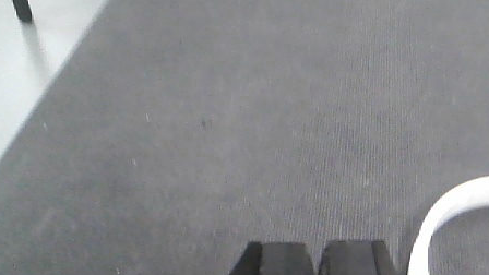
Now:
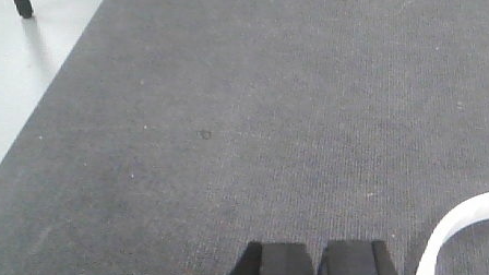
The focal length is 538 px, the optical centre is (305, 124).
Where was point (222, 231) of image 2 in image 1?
[221, 215]
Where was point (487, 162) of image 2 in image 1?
[480, 152]
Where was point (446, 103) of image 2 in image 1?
[441, 97]
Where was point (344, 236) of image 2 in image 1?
[340, 221]
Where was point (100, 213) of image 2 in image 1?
[103, 196]
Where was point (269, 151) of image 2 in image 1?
[267, 140]
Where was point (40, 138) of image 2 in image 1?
[46, 126]
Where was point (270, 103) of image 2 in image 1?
[269, 96]
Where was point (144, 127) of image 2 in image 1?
[146, 117]
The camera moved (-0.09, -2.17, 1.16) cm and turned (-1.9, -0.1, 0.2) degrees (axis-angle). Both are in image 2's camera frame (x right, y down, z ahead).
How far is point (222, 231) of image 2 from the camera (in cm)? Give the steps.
In image 1: (221, 215)
Lens distortion: small
With the camera's turn undone = (221, 215) rotated by (1.9, 0.1, -0.2) degrees = (223, 197)
Parallax in y = 197 − 231 = -34 px
Pixels from centre = 197 − 124 = 73 px
Depth = (focal length × move down − pixels from centre × move ahead) / parallax = (538 × (-2.17) − 73 × 1.16) / (-34) = (-1167.46 − 84.68) / (-34) = -1252.14 / (-34) = 36.8 cm
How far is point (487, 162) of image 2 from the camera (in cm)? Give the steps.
In image 1: (480, 152)
Lens distortion: small
With the camera's turn undone = (480, 152) rotated by (1.9, 0.1, -0.2) degrees = (481, 134)
Parallax in y = 134 − 162 = -28 px
Pixels from centre = 134 − 124 = 10 px
Depth = (focal length × move down − pixels from centre × move ahead) / parallax = (538 × (-2.17) − 10 × 1.16) / (-28) = (-1167.46 − 11.6) / (-28) = -1179.06 / (-28) = 42.1 cm
